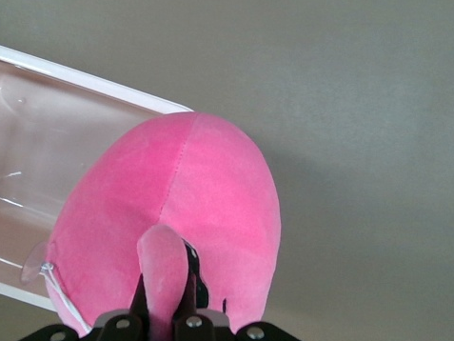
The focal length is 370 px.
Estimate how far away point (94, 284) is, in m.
0.180
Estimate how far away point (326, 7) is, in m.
0.466
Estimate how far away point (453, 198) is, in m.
0.495
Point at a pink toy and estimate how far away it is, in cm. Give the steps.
Location: (184, 176)
Edges: (87, 173), (262, 314)
Span in the image = √((262 − 87)² + (314 − 173)²) = 225 px
Real span ≈ 12.9 cm
Depth = focal length × real span ÷ span in the image = 370 × 12.9 ÷ 225 = 21.2 cm
